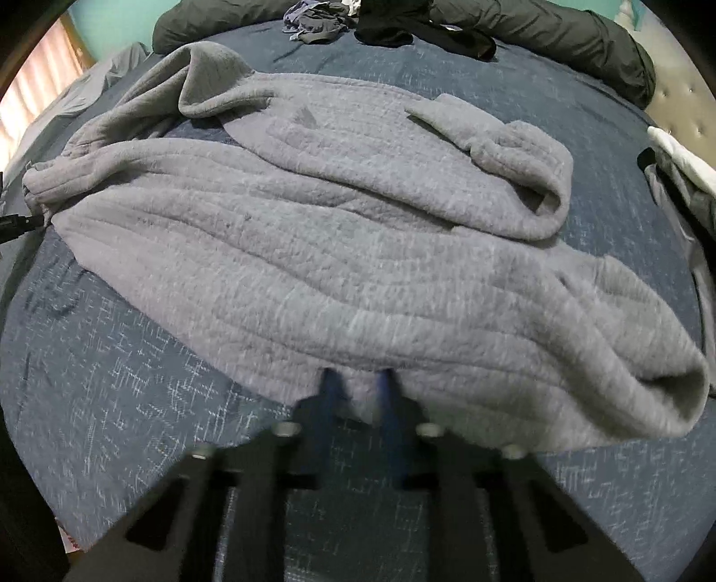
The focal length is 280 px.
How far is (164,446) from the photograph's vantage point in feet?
0.361

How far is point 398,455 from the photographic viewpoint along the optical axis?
6.9 cm

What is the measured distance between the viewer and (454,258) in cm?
11.6

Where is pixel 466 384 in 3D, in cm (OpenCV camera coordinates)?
(4.6, 3.4, 10.5)

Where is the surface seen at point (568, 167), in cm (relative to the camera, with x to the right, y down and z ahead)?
(16.7, -10.7, 14.6)

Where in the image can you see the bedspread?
[112,381]

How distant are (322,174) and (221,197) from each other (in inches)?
2.55

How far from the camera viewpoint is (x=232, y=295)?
0.403 feet

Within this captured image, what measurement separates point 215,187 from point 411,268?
140mm

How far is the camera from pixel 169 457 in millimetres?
108

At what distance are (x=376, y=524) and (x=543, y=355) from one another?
0.108 meters

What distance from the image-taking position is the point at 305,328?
0.115 metres

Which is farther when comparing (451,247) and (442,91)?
(442,91)

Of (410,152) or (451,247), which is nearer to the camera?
(451,247)

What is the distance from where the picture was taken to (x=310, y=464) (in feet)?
0.209

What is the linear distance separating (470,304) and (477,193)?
86 millimetres

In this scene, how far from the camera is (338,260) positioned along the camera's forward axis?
0.424ft

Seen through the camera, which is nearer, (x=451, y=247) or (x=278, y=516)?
(x=278, y=516)
